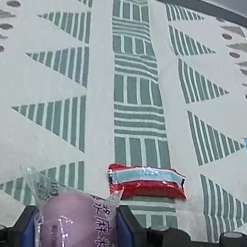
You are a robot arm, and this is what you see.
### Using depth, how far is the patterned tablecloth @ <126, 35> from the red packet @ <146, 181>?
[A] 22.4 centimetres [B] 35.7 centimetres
[A]

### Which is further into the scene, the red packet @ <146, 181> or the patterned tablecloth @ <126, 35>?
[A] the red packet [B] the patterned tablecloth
[B]

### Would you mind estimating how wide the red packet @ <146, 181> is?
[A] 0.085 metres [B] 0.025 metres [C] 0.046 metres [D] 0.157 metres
[B]

